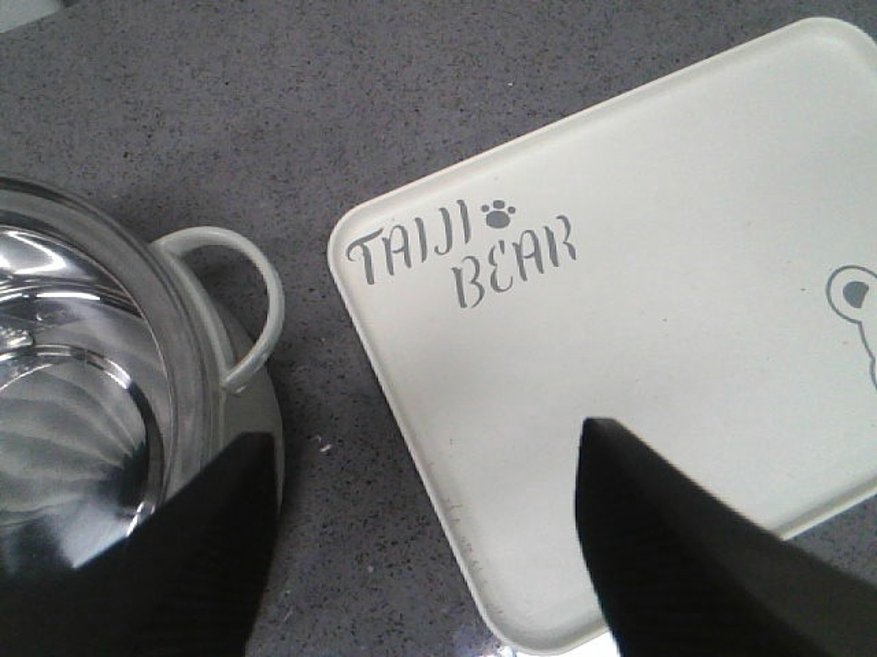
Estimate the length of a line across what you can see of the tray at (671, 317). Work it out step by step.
Real size ≈ 25.3 cm
Opposite edges: (584, 113), (759, 521)
Size in the image = √((759 - 584)² + (521 - 113)²) = 444 px
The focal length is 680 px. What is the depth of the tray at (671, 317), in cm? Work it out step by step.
Distance = focal length × real size / size in the image = 680 × 25.3 / 444 = 38.7 cm
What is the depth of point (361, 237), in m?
0.408
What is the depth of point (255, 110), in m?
0.444
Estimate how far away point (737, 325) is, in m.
0.384
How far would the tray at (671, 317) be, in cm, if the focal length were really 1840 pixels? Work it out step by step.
Distance = focal length × real size / size in the image = 1840 × 25.3 / 444 = 104.8 cm
